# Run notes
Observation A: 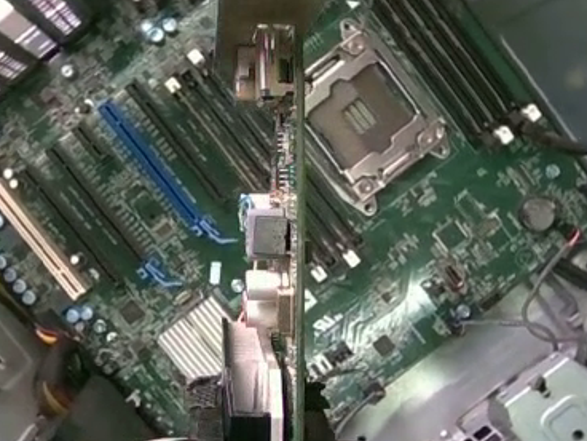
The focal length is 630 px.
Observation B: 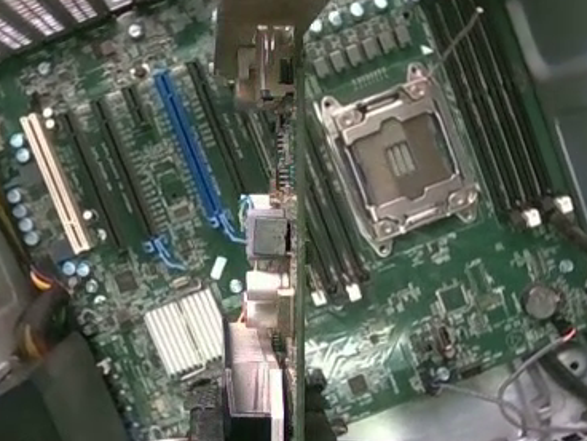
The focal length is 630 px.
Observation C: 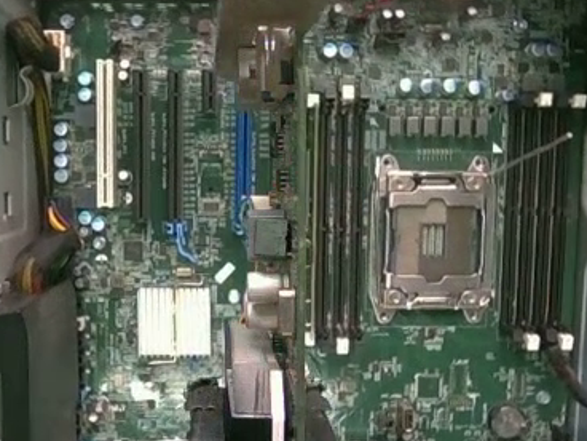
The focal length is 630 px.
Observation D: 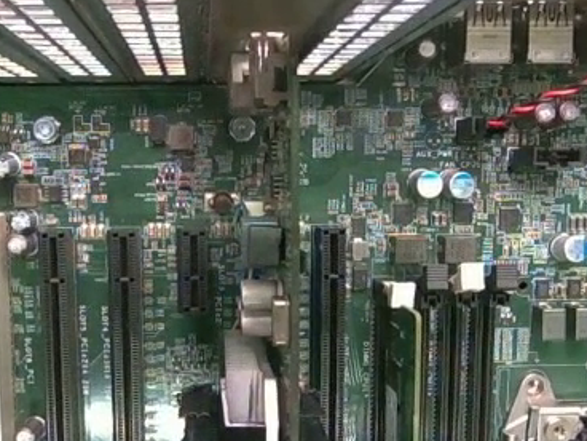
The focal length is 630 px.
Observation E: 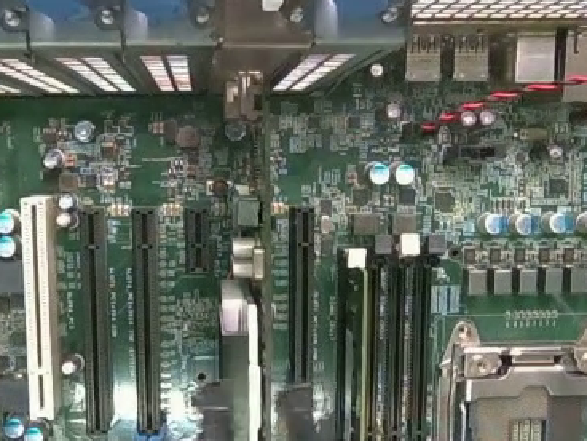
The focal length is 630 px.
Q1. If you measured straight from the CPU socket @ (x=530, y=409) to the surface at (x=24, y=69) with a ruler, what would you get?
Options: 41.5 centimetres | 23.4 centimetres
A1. 23.4 centimetres

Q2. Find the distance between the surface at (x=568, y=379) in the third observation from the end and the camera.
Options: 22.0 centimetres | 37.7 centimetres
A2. 37.7 centimetres

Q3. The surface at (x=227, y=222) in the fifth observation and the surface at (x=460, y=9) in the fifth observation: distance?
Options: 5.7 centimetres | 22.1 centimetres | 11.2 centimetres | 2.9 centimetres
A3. 11.2 centimetres

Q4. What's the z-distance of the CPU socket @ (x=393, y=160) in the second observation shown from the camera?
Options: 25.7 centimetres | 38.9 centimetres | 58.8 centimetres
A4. 38.9 centimetres

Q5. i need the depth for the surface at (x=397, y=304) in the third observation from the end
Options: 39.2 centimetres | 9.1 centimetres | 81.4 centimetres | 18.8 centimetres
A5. 39.2 centimetres

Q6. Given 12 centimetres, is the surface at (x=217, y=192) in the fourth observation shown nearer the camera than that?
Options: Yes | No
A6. No

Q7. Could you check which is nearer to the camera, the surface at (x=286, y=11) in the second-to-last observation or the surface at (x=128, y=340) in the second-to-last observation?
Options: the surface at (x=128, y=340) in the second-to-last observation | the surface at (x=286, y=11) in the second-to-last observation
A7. the surface at (x=286, y=11) in the second-to-last observation

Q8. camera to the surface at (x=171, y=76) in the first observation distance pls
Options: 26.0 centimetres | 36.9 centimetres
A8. 36.9 centimetres

